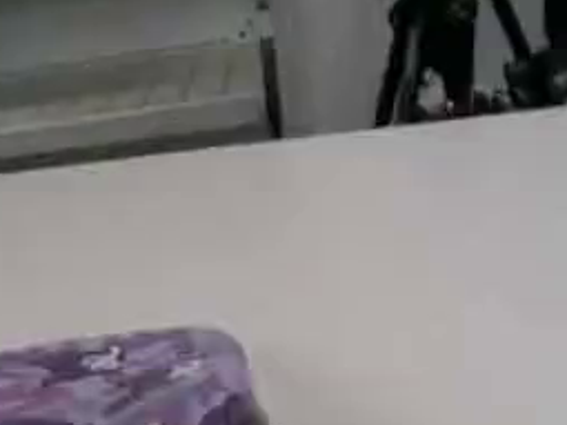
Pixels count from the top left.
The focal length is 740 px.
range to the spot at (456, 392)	31.3 centimetres.
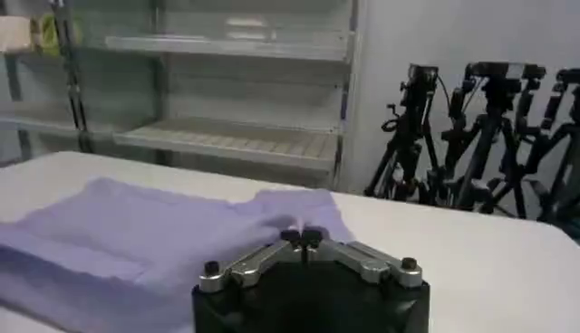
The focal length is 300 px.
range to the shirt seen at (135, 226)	50.2 centimetres.
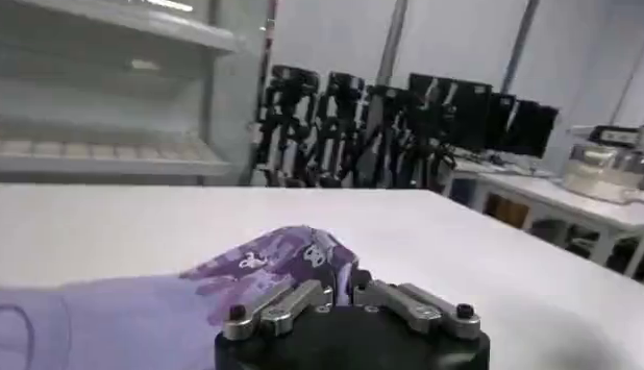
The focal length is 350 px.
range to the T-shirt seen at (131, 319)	27.0 centimetres.
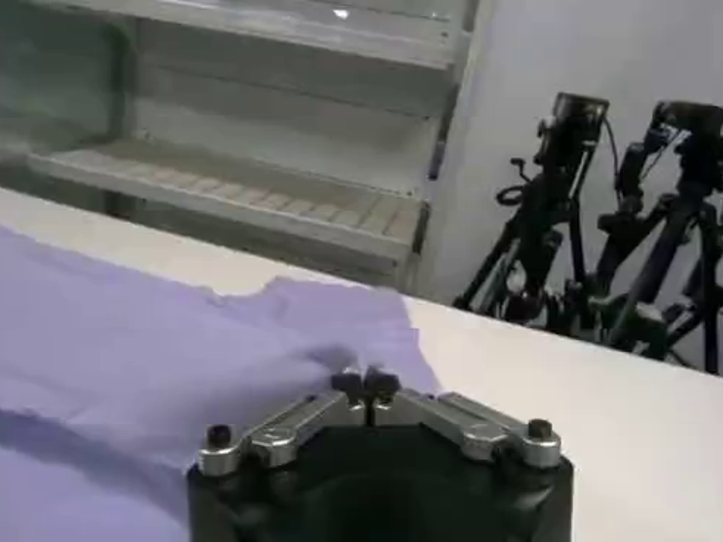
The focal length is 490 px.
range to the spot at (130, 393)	35.5 centimetres.
